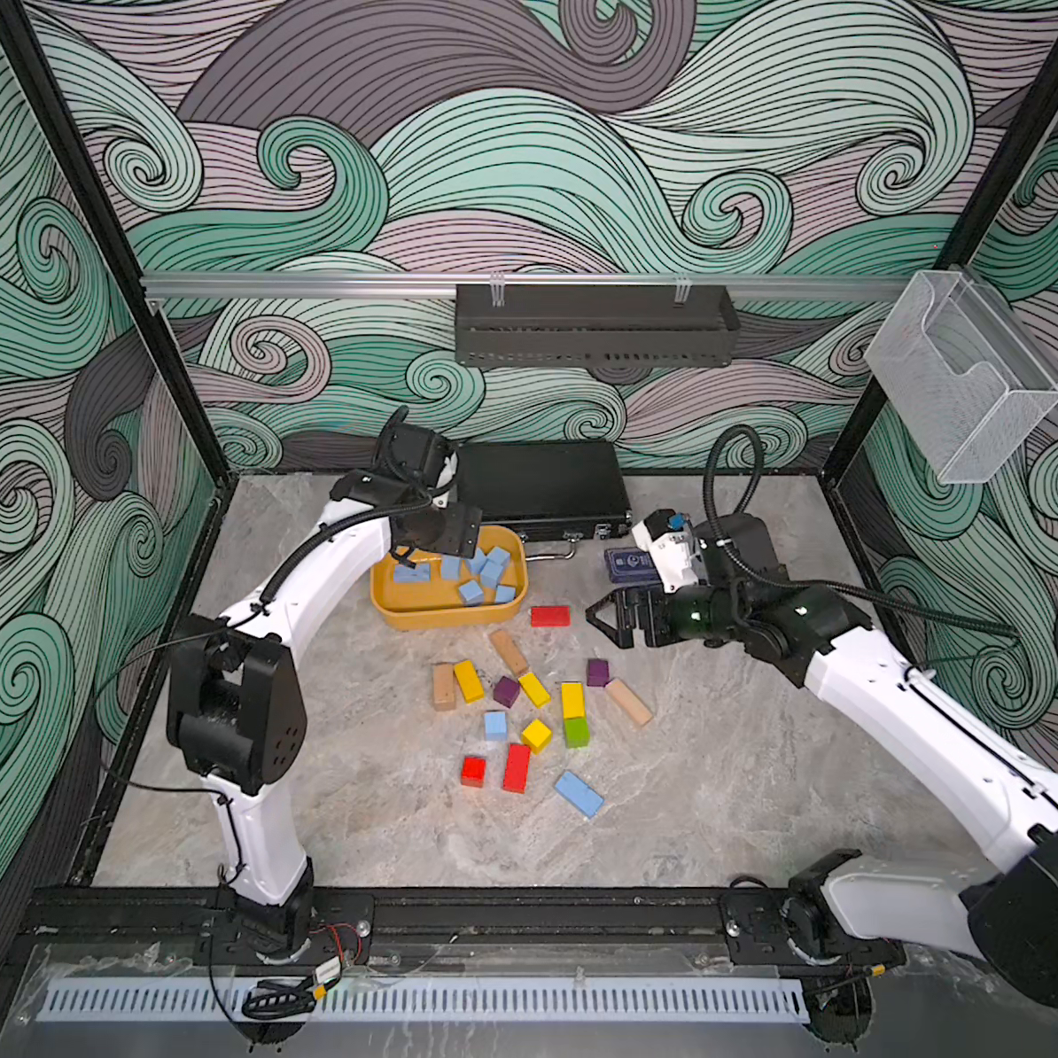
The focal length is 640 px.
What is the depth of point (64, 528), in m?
0.842
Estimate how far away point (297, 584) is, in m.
0.545
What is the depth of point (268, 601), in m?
0.517
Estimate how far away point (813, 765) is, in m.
0.882
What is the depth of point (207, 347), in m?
1.077
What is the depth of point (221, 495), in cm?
126.4
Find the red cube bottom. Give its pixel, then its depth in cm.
(473, 771), 86.7 cm
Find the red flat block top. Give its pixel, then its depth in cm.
(539, 614), 103.9 cm
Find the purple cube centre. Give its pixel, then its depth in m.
(507, 690), 0.931 m
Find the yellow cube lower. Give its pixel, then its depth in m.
(537, 735), 0.884 m
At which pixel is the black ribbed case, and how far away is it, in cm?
(502, 480), 118.1 cm
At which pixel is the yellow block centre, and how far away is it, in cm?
(532, 688), 94.2 cm
